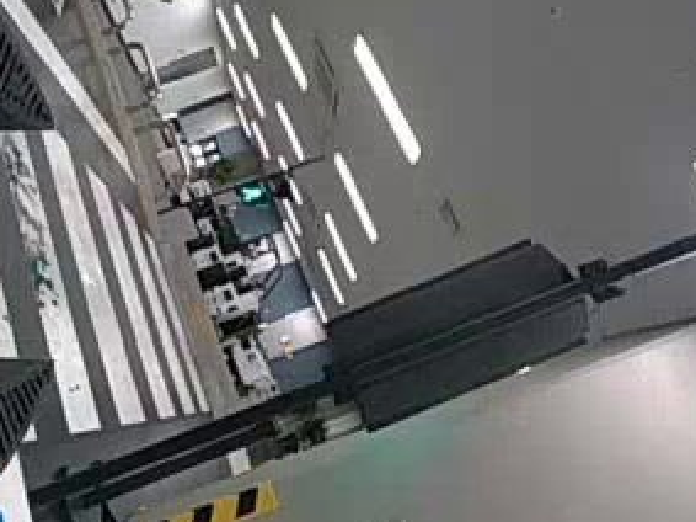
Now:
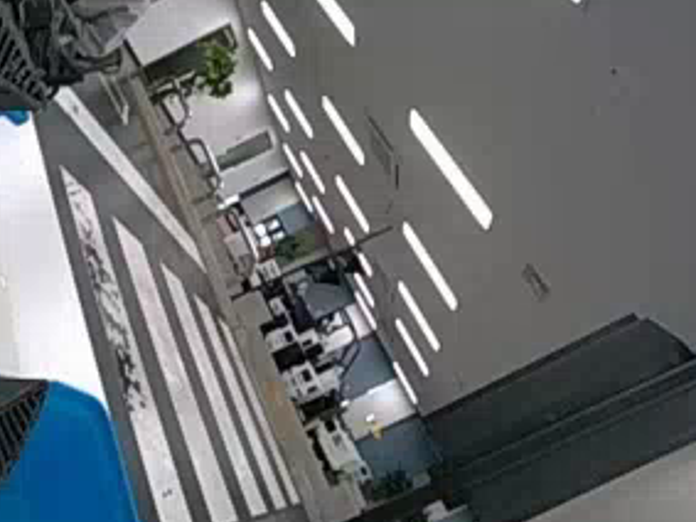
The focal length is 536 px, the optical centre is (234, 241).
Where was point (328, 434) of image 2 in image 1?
[243, 352]
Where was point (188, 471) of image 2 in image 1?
[98, 372]
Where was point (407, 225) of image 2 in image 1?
[339, 155]
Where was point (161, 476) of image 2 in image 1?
[69, 373]
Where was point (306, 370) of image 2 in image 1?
[227, 290]
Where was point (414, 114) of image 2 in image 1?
[360, 42]
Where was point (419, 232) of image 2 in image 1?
[350, 163]
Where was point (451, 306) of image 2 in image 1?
[372, 239]
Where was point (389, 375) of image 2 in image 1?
[307, 303]
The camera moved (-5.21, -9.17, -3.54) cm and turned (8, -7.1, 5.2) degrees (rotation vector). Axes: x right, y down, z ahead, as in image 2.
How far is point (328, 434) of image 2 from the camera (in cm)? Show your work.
Match in image 1: (243, 352)
Lens distortion: small
Corrected for the turn = (243, 352) rotated by (-8, 7.1, -5.2) degrees = (326, 430)
Shift in y = 430 - 434 = -4 px, too small to triangulate
Estimated depth ~ 913.4 cm
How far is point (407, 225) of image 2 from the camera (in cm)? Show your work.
Match in image 1: (339, 155)
Lens distortion: small
Corrected for the turn = (339, 155) rotated by (-8, 7.1, -5.2) degrees = (403, 217)
Shift in y = 217 - 225 = -8 px, too small to triangulate
Estimated depth ~ 660.1 cm
